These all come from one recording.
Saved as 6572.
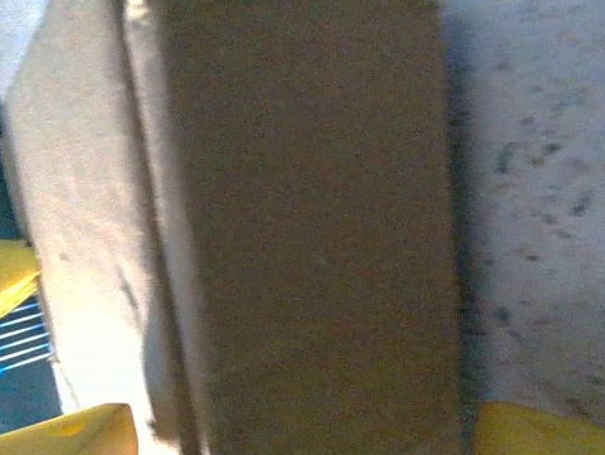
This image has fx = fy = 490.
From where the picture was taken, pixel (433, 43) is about 0.086 m away.
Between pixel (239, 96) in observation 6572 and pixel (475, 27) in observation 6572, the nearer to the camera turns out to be pixel (239, 96) in observation 6572.
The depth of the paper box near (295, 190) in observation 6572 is 0.072 m.
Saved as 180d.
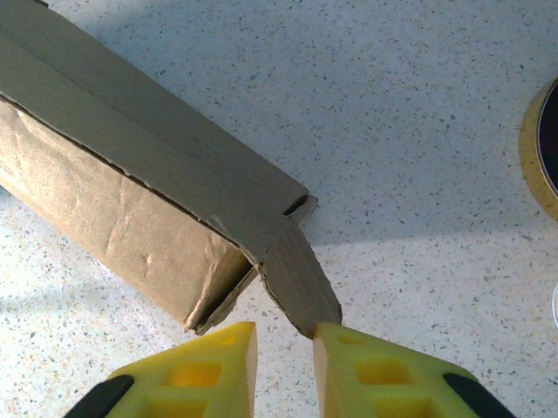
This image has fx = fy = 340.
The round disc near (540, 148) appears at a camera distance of 0.244 m.
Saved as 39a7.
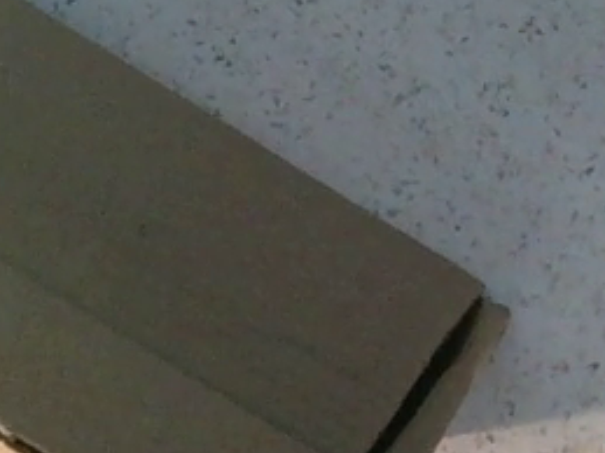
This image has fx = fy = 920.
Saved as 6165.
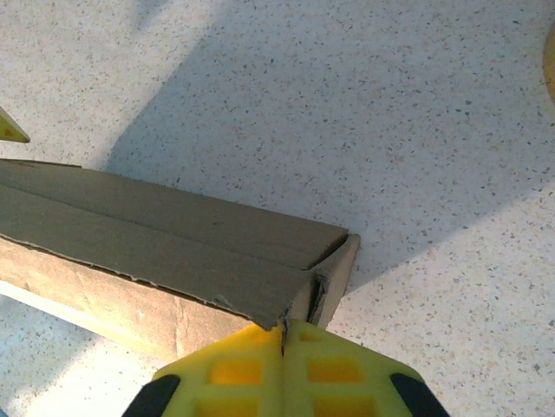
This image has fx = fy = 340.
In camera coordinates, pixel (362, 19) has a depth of 0.291 m.
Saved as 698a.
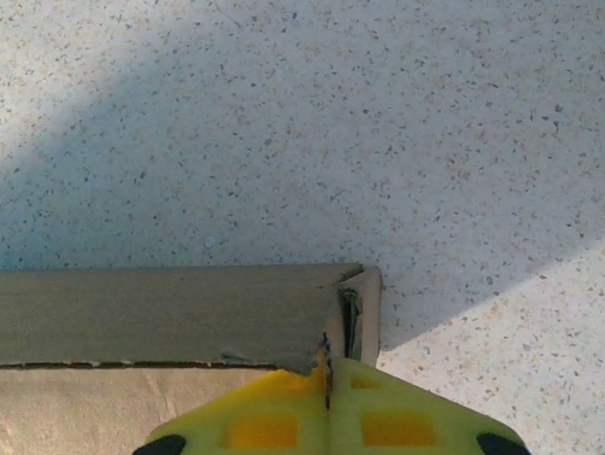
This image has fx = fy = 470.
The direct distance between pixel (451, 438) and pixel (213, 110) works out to 0.273 m.
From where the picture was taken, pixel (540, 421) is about 0.248 m away.
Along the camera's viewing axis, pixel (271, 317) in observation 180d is 0.268 m out.
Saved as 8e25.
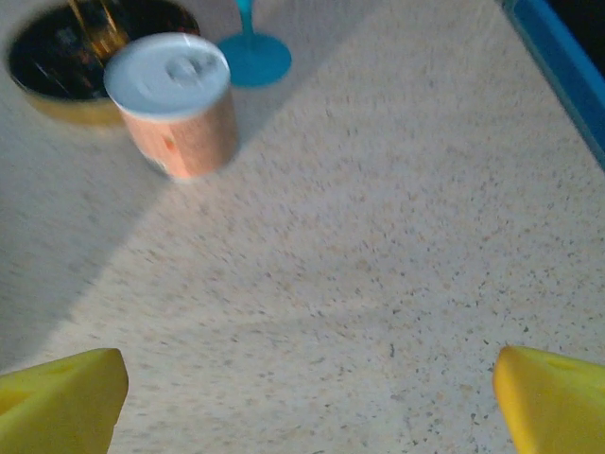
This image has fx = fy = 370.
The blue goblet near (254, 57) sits 0.327 m from the camera.
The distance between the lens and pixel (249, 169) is 0.273 m.
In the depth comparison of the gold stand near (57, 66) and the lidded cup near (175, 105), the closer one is the lidded cup.
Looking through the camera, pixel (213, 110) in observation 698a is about 0.303 m away.
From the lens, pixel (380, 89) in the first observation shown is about 0.080 m away.
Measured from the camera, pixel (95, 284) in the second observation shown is 0.289 m away.
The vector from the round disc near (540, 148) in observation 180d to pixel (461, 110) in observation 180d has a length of 0.063 m.
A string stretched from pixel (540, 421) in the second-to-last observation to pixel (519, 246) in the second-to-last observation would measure 0.093 m.
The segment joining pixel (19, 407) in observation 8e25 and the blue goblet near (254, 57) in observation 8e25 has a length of 0.321 m.
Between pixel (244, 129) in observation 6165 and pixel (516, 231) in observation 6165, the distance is 0.230 m.
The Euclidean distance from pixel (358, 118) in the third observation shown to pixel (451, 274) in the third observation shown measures 0.061 m.
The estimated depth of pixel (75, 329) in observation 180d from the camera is 0.285 m.
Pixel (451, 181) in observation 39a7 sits 0.283 m from the camera.
